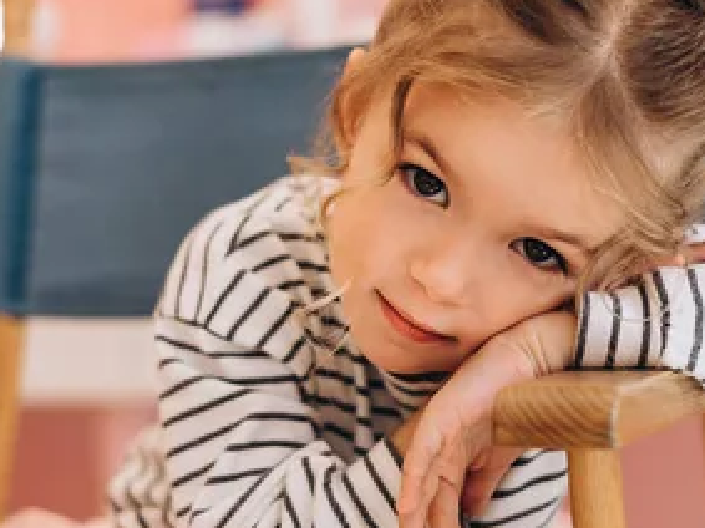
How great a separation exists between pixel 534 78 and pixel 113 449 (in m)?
1.50

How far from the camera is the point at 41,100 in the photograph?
123cm

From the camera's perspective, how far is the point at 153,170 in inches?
46.9

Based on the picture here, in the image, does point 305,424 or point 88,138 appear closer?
point 305,424

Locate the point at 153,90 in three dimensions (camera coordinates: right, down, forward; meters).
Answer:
(-0.17, -0.15, 1.20)

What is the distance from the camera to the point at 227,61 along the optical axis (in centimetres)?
116

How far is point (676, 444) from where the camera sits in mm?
1756

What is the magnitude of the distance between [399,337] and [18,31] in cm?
63

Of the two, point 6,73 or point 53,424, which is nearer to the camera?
point 6,73

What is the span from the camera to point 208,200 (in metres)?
1.17

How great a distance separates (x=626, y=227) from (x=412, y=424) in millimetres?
138

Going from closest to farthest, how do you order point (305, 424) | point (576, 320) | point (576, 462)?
point (576, 462)
point (576, 320)
point (305, 424)

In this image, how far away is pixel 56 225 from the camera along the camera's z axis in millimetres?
1214

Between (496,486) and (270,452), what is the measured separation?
0.13 m

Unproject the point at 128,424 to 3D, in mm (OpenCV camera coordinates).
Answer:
(-316, 226, 2022)

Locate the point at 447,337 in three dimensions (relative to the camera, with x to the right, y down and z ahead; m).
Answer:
(0.05, 0.04, 0.70)

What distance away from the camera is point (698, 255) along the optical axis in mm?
758

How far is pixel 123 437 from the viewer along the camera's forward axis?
6.66 ft

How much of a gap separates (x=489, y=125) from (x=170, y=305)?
268 mm

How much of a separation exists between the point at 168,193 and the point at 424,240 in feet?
1.78

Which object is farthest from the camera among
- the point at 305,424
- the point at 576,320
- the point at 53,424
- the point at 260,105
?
the point at 53,424

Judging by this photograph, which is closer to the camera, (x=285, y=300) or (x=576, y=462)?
(x=576, y=462)

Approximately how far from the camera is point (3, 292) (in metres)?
1.20
